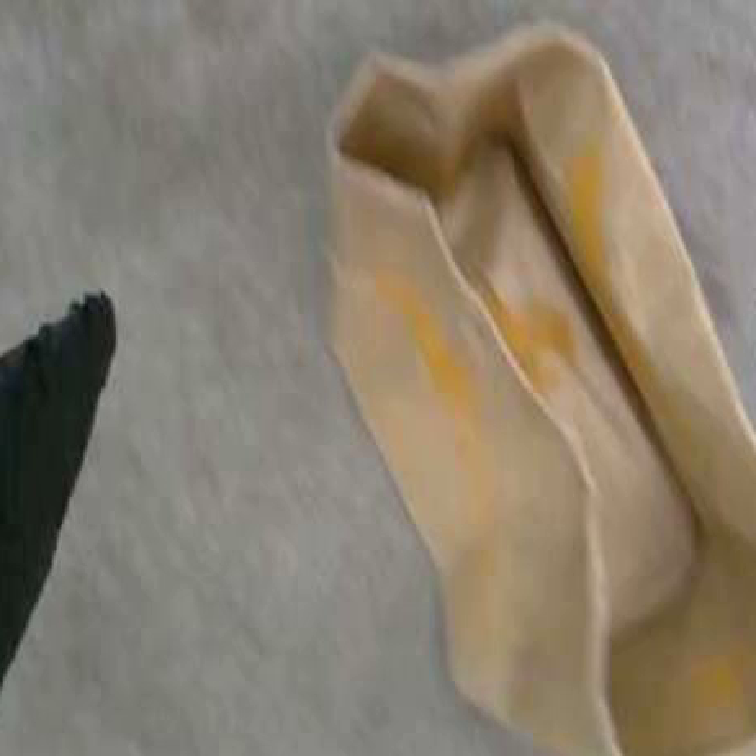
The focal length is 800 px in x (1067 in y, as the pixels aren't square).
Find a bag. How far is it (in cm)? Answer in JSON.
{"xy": [586, 611], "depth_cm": 22.4}
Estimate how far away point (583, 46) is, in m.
0.239
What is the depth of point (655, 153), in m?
0.294
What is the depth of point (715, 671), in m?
0.228
